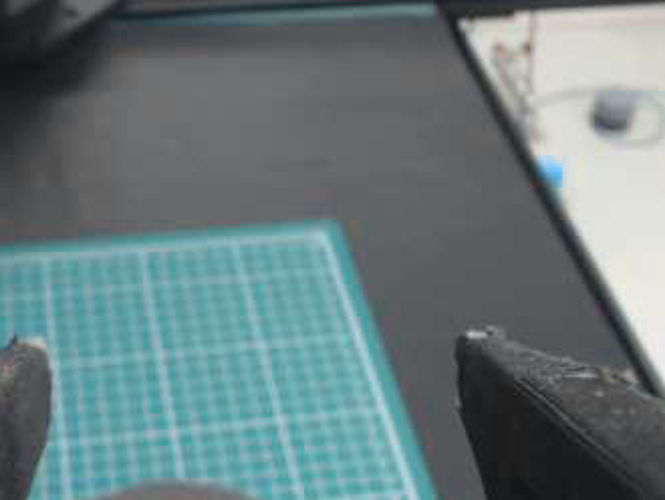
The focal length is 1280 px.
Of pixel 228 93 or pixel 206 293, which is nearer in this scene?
pixel 206 293

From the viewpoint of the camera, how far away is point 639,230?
1.961 m

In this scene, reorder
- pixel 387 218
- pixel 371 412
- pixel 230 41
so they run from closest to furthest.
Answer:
pixel 371 412
pixel 387 218
pixel 230 41

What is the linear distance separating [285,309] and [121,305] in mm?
83

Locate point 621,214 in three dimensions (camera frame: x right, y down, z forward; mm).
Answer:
(442, -54, 1986)

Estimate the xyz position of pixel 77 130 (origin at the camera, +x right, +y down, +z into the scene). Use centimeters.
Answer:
(-14.9, -7.0, 75.0)

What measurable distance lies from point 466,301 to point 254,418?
14.0 centimetres

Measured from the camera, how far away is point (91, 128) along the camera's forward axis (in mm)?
753

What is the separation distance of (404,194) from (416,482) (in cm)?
20.9

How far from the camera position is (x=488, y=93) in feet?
2.697

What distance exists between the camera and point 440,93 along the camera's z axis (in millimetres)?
815

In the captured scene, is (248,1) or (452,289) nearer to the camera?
(452,289)

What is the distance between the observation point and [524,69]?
2.236 meters

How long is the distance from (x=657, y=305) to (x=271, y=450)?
4.428 feet

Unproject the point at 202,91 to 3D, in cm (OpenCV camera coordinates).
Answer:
(-8.0, -9.7, 79.1)

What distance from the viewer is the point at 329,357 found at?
0.631 meters

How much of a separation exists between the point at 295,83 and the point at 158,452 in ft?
1.013

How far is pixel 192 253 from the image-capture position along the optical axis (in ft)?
2.227

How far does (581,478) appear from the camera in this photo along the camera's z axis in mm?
111

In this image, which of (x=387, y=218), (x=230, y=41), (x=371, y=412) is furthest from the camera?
(x=230, y=41)

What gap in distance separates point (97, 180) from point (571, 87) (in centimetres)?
163.4

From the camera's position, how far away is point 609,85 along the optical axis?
2259 mm

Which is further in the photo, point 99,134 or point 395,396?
point 99,134
